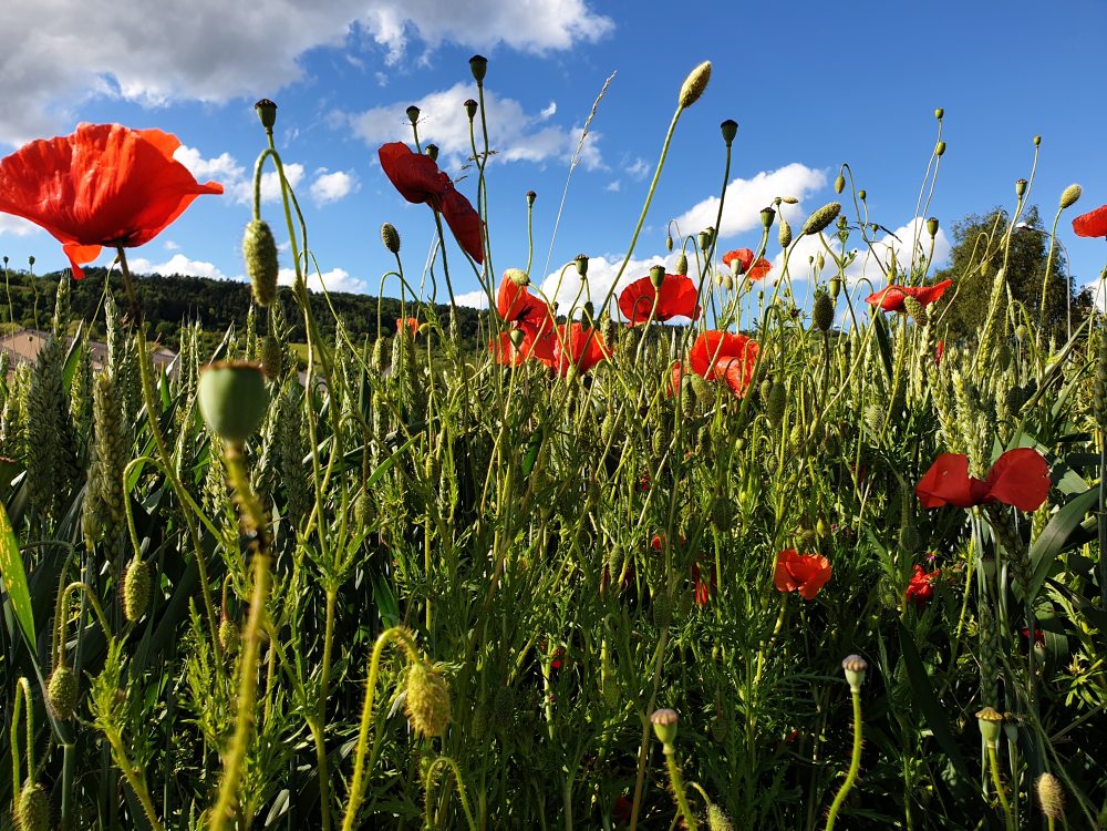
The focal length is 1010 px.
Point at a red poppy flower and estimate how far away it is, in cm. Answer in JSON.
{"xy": [999, 484], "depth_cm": 49.0}
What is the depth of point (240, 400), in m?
0.250
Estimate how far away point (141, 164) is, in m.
0.421
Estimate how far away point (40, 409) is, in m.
0.467
